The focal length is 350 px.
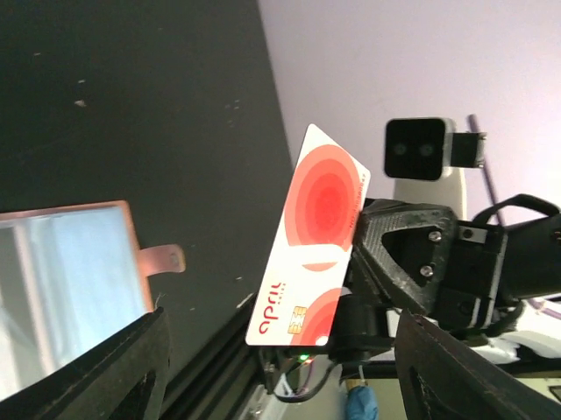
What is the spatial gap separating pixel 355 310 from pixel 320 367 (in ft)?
0.866

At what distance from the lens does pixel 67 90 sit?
233 millimetres

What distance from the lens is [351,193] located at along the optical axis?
0.156 meters

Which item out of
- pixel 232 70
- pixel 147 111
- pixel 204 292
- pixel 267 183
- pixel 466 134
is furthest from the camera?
pixel 267 183

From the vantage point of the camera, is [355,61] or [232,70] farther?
[355,61]

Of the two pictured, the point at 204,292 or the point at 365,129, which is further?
the point at 365,129

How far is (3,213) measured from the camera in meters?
0.183

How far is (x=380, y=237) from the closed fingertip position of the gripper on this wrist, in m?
0.090

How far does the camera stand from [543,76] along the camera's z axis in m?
0.618

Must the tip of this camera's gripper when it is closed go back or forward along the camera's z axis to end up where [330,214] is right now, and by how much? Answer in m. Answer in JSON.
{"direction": "forward", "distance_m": 0.052}

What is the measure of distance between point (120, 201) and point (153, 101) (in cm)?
11.2

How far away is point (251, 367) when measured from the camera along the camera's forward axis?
0.411 metres

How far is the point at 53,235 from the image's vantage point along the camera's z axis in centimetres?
19.8

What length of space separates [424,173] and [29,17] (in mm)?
275

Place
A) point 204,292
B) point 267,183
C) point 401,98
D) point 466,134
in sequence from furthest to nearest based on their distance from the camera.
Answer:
point 401,98
point 267,183
point 204,292
point 466,134

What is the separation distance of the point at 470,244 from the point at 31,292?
25.3 cm

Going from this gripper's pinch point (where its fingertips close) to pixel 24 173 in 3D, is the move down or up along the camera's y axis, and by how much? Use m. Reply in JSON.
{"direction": "up", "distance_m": 0.056}

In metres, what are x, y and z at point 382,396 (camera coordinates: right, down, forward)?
(0.264, 0.479, 0.889)

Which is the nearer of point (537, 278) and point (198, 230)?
point (537, 278)

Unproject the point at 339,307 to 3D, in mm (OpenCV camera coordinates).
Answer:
(77, 126, 457)

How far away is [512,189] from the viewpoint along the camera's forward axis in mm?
663

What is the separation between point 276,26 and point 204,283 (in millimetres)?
633

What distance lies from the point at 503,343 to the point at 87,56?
0.573 m

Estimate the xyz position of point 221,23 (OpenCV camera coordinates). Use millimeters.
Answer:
(-87, -275, 495)

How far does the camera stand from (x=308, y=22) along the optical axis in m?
0.733

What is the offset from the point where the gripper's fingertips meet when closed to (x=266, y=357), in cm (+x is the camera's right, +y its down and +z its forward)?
(-2.0, 14.8, 33.4)

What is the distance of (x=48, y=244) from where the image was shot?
194 mm
